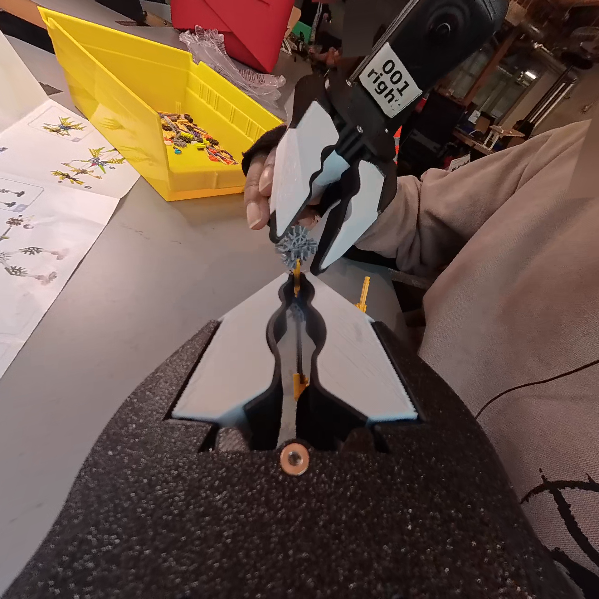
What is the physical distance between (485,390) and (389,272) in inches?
9.78

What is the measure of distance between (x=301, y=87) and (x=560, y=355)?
0.252 metres

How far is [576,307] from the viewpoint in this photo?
0.591 feet

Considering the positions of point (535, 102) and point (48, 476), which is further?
point (535, 102)

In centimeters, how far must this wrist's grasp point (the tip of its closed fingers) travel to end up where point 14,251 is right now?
25.3

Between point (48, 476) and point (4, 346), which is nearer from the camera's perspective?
point (48, 476)

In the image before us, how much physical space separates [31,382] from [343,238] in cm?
22.0

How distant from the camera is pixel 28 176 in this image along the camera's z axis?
27.1 cm

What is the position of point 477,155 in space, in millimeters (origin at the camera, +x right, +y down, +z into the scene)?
(2134, -1727, 3008)

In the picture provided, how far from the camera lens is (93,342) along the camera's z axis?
19.4 cm

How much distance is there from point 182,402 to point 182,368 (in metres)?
0.012

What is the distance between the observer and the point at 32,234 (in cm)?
23.1

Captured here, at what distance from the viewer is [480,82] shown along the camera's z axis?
473.0 centimetres

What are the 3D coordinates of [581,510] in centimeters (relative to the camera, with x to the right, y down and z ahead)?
(17.3, 12.9, 15.4)

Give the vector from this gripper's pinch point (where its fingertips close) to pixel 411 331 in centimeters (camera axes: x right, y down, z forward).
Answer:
(15.5, 5.9, 19.7)

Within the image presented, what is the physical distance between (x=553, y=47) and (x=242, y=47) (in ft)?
22.503

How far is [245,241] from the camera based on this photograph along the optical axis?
0.341 metres

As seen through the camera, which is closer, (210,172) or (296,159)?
(296,159)

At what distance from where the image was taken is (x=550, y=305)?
0.634 ft

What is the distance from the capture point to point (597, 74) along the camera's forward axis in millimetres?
4192

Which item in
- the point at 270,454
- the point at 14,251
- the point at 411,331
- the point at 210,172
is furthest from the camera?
the point at 411,331

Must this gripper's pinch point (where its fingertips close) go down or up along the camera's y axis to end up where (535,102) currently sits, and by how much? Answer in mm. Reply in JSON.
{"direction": "up", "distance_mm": 3697}

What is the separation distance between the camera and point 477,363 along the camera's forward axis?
8.73 inches

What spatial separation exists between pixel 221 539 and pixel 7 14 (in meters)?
0.869

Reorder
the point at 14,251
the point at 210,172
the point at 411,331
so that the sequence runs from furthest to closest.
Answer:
the point at 411,331
the point at 210,172
the point at 14,251

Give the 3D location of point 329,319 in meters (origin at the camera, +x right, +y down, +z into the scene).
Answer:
(0.012, 0.008, 0.097)

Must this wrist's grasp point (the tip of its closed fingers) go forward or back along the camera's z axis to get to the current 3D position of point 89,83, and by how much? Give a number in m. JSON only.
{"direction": "forward", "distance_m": 0.168}
